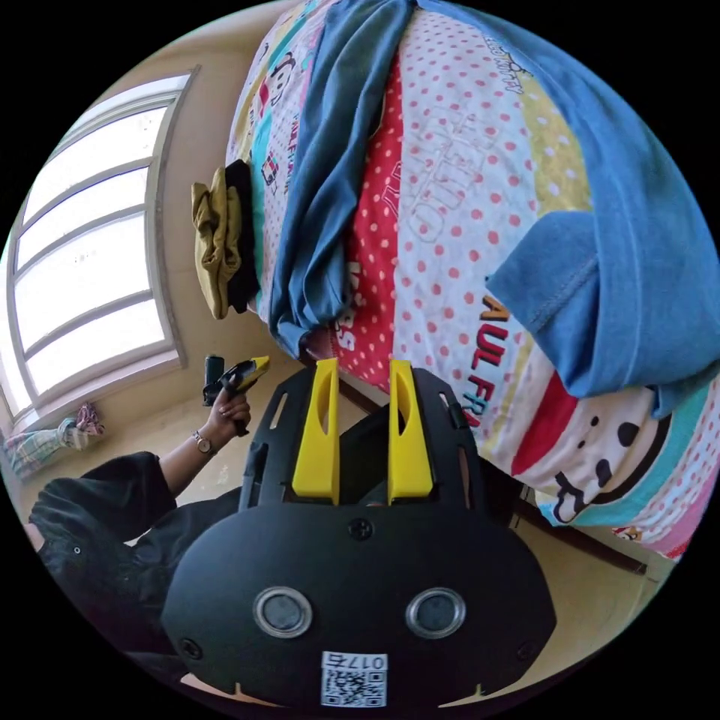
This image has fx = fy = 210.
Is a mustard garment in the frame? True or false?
true
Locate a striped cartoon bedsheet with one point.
column 442, row 217
